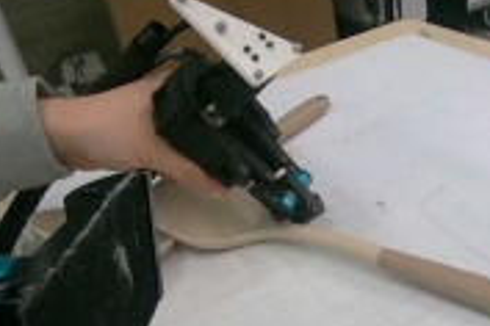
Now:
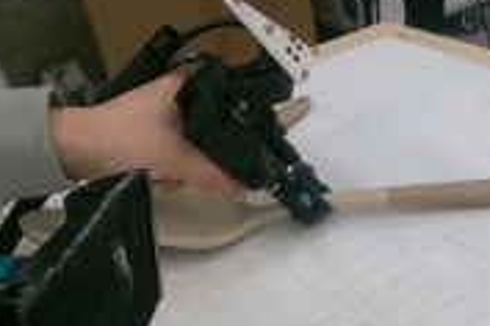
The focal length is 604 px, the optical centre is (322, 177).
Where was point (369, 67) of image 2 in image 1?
[390, 66]
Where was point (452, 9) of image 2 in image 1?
[475, 4]
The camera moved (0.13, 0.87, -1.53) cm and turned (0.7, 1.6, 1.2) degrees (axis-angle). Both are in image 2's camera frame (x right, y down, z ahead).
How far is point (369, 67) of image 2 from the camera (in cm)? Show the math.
In image 1: (390, 66)
Lens distortion: small
Without the rotation = (390, 66) rotated by (-0.7, -1.6, -1.2) degrees = (371, 73)
Shift in y = 73 - 67 = 6 px, too small to triangulate
Depth ≈ 72.2 cm
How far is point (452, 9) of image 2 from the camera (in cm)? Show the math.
In image 1: (475, 4)
Lens distortion: small
Without the rotation = (475, 4) rotated by (-0.7, -1.6, -1.2) degrees = (453, 10)
Shift in x = 453 - 452 = 1 px, too small to triangulate
Depth ≈ 247.2 cm
